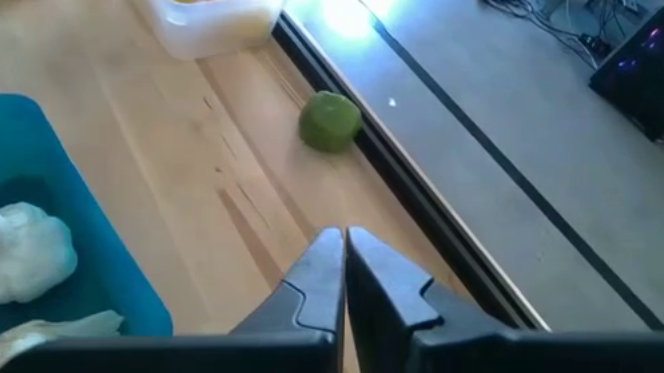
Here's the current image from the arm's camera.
1. Does the green fruit at (x=330, y=120) measure wider than 3 cm across? Reply YES or NO.
YES
2. what is distance of the green fruit at (x=330, y=120) to the camera
I need it in centimetres. Tell me briefly.
Roughly 36.0 cm from the viewpoint.
